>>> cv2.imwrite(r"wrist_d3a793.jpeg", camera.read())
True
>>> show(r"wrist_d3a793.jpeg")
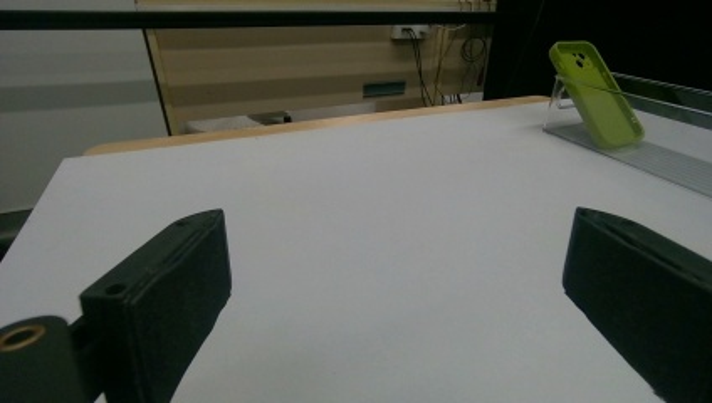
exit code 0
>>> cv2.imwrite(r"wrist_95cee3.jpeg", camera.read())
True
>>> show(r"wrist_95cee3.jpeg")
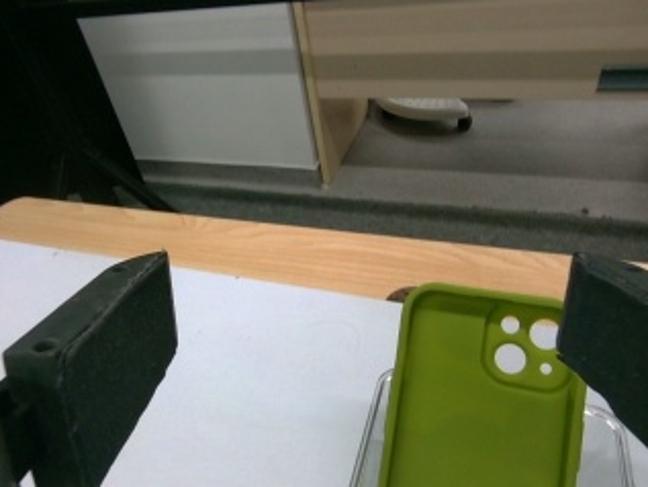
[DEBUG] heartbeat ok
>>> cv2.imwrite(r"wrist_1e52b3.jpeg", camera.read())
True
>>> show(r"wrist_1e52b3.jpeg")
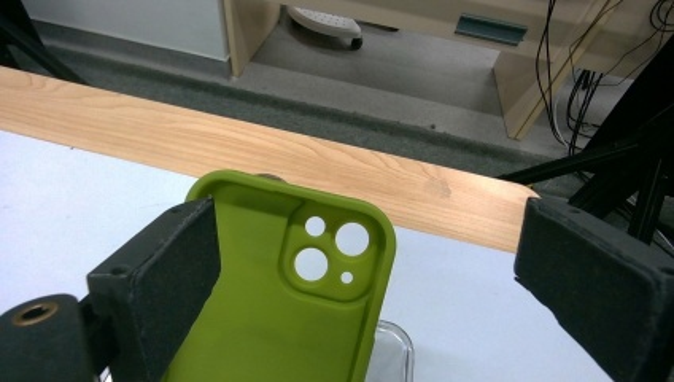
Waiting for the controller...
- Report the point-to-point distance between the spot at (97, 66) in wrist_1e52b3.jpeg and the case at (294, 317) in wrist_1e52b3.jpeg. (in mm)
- 1689 mm
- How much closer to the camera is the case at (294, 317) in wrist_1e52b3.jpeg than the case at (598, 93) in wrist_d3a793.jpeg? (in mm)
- 288 mm
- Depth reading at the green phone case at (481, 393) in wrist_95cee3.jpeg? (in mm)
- 192 mm
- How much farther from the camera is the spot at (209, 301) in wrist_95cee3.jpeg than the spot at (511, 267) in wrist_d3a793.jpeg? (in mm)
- 113 mm
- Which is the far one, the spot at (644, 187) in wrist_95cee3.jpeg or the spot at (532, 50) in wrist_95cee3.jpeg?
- The spot at (644, 187) in wrist_95cee3.jpeg
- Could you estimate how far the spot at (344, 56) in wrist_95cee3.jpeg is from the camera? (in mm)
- 1296 mm
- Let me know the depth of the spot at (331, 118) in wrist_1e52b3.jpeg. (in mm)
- 1365 mm
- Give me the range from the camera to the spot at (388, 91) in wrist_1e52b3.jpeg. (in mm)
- 1525 mm
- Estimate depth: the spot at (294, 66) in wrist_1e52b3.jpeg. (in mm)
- 1568 mm
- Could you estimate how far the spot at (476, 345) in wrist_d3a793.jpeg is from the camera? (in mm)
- 194 mm
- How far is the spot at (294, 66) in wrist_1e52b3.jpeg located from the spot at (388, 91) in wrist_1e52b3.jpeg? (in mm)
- 441 mm
